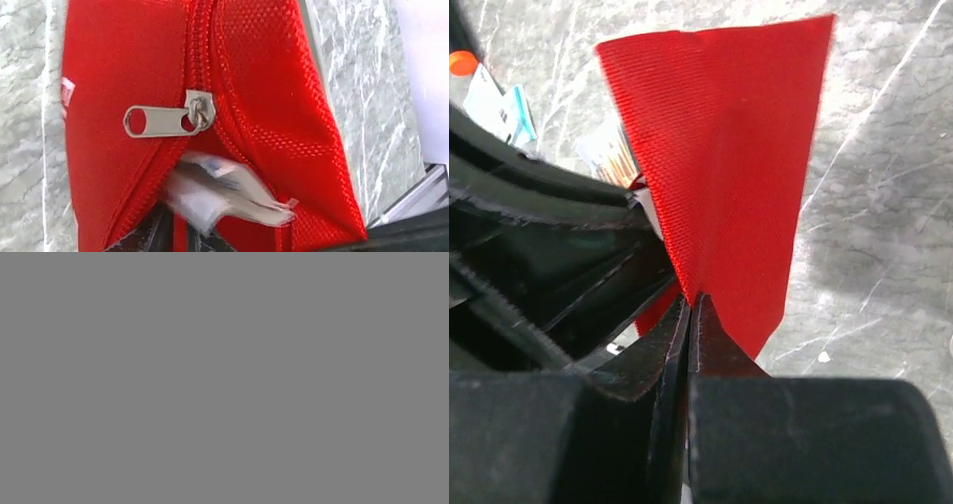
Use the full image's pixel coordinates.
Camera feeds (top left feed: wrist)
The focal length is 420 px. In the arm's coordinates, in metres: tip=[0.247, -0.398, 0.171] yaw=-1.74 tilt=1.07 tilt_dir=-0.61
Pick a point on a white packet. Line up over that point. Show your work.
White packet: at (224, 196)
Going straight down, the gripper lands at: (180, 208)
Gap right in the picture ~ -0.011 m (measured in the arm's xy plane; from this camera angle, the point appears right of the landing spot)
Gap up in the picture ~ 0.006 m
Picture right, in the arm's axes = (cos(yaw), sin(yaw)) = (cos(-1.74), sin(-1.74)) = (-0.168, -0.986)
Picture up, in the arm's axes = (-sin(yaw), cos(yaw)) = (0.986, -0.168)
Move = gap right * picture right + gap up * picture up = -0.011 * (-0.168, -0.986) + 0.006 * (0.986, -0.168) = (0.008, 0.010) m
New position = tip + move = (0.247, -0.398) + (0.008, 0.010) = (0.255, -0.388) m
Length of the move = sqrt(0.008**2 + 0.010**2) = 0.013 m
Lined up before the move (within 0.02 m)? 0.013 < 0.02, so yes
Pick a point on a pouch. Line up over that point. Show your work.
Pouch: at (261, 113)
Going straight down, the gripper lands at: (180, 208)
Gap right in the picture ~ -0.014 m (measured in the arm's xy plane; from this camera angle, the point appears right of the landing spot)
Gap up in the picture ~ 0.026 m
Picture right, in the arm's axes = (cos(yaw), sin(yaw)) = (cos(-1.74), sin(-1.74)) = (-0.168, -0.986)
Picture up, in the arm's axes = (-sin(yaw), cos(yaw)) = (0.986, -0.168)
Move = gap right * picture right + gap up * picture up = -0.014 * (-0.168, -0.986) + 0.026 * (0.986, -0.168) = (0.028, 0.009) m
New position = tip + move = (0.247, -0.398) + (0.028, 0.009) = (0.275, -0.389) m
Length of the move = sqrt(0.028**2 + 0.009**2) = 0.029 m
Lined up before the move (within 0.02 m)? 0.029 >= 0.02, so no
